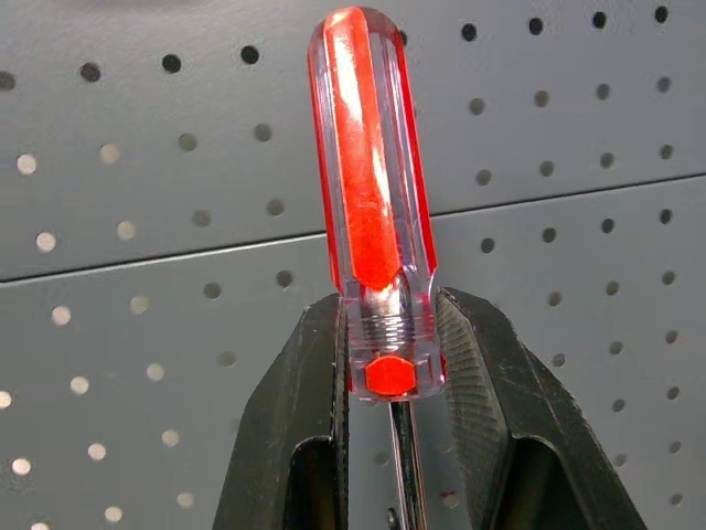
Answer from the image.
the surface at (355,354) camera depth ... 100 mm
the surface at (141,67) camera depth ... 131 mm
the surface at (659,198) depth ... 161 mm
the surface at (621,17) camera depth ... 150 mm
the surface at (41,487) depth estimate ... 143 mm
